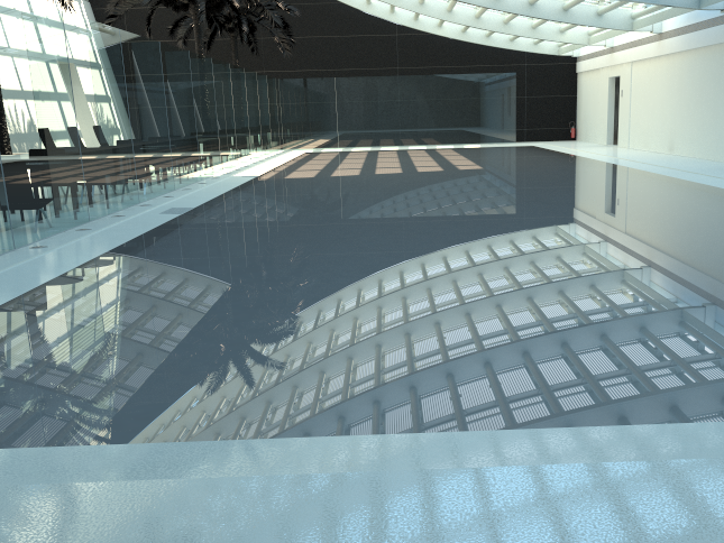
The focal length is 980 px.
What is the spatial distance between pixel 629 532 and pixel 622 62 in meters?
31.7

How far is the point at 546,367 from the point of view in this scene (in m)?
5.32

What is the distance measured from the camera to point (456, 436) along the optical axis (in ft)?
13.7

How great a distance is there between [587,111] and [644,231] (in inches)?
1141

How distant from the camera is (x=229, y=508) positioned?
3392 mm

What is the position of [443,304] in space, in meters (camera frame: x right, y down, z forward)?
(0.60, 0.24, 7.24)

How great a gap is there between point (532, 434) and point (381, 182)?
54.7 ft

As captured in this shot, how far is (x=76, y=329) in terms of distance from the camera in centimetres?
688

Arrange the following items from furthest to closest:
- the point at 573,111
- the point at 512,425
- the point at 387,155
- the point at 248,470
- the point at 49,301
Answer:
the point at 573,111 → the point at 387,155 → the point at 49,301 → the point at 512,425 → the point at 248,470

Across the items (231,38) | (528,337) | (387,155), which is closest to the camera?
(528,337)

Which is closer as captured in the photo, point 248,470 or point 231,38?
point 248,470

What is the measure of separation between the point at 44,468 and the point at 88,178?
10444 millimetres

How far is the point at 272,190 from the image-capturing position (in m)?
19.4

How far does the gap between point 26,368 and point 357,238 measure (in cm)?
599

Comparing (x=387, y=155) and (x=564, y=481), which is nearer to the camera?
(x=564, y=481)

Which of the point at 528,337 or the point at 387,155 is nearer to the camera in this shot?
the point at 528,337

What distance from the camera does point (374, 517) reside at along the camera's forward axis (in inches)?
128

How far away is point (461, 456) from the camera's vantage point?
390cm

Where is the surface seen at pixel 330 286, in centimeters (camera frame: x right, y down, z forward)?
(-26, 13, 821)

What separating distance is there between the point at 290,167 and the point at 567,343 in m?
22.2

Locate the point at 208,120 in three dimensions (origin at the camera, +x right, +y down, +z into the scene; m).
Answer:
(-3.50, -3.38, 23.65)

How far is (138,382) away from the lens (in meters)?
5.38

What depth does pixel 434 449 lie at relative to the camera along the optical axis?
158 inches
